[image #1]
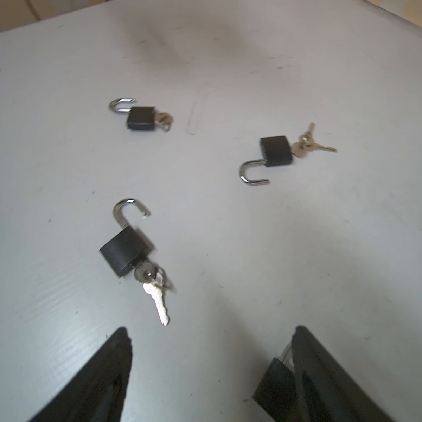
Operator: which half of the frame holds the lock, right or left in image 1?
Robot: left
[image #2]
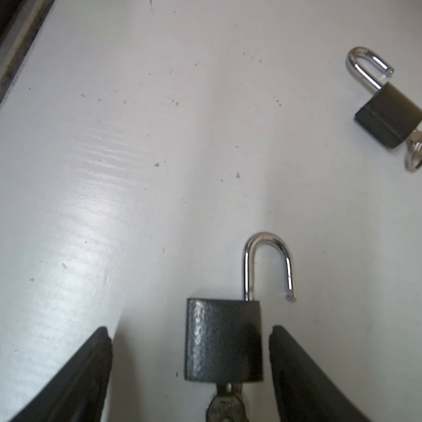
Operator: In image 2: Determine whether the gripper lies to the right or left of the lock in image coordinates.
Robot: left
